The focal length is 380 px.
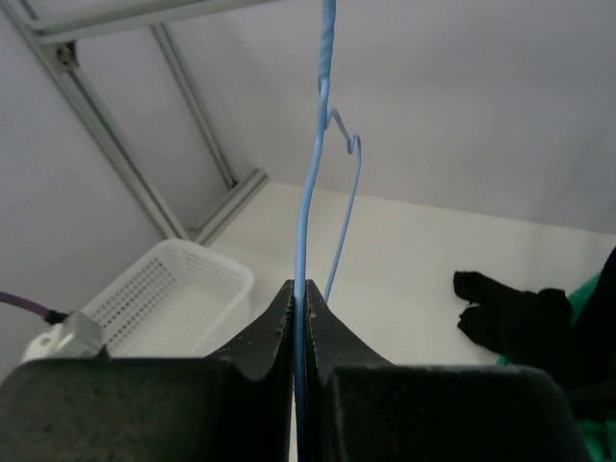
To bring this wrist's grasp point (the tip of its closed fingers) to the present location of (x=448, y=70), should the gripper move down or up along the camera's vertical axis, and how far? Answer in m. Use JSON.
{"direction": "up", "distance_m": 0.274}

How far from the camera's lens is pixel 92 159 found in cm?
75.2

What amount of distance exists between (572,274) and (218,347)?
22.60 inches

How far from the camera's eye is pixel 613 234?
2.045ft

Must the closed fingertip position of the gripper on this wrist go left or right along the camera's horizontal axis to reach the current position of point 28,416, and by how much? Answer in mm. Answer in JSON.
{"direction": "left", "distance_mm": 19}

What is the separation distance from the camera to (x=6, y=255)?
664mm

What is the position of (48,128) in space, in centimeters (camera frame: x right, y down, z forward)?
(-47.1, -19.2, 67.8)

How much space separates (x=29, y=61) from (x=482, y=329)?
84.7 centimetres

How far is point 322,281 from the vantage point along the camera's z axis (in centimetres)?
70.8

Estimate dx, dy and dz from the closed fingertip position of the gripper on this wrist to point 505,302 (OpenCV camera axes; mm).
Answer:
(292, 79, 396)

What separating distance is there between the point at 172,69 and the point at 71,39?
0.38 m

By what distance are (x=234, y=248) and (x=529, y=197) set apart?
59.3 centimetres

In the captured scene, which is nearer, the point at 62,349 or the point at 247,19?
the point at 62,349

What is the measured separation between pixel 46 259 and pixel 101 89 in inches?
13.72

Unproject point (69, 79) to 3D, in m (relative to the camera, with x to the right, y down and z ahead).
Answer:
(-0.361, -0.235, 0.565)

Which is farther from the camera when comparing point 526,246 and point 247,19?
point 247,19

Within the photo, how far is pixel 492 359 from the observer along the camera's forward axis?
524 millimetres

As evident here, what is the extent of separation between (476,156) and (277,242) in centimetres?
42.8

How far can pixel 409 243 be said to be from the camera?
0.72 m

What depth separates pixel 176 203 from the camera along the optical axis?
95.0 centimetres

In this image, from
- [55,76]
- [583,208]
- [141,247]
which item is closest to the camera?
[55,76]

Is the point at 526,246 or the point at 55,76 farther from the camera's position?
the point at 526,246

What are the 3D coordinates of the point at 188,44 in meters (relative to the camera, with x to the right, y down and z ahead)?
(-0.262, -0.415, 0.818)

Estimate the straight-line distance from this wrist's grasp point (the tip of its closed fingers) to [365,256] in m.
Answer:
0.59

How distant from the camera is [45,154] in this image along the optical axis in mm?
682

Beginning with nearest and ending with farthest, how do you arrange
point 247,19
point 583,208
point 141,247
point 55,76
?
point 55,76
point 583,208
point 247,19
point 141,247

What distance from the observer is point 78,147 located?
72.5cm
